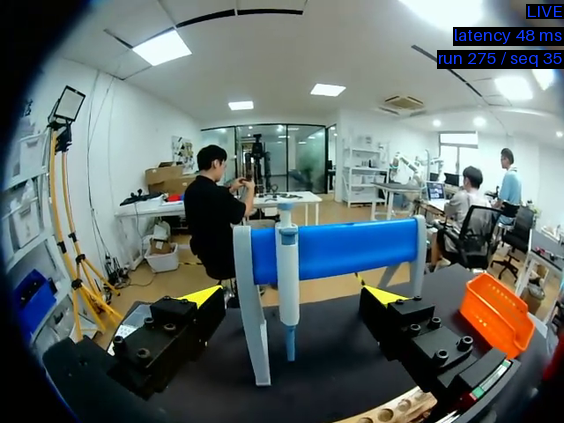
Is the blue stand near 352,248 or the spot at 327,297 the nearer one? The blue stand near 352,248
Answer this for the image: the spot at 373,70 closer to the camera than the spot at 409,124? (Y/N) Y
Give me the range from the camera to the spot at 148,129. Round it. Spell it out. Two hundred twenty-six centimetres
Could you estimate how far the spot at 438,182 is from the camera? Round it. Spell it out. One hundred sixty-eight centimetres
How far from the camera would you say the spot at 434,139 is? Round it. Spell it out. Four hundred thirty-one centimetres
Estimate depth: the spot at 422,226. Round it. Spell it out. Twenty-six centimetres
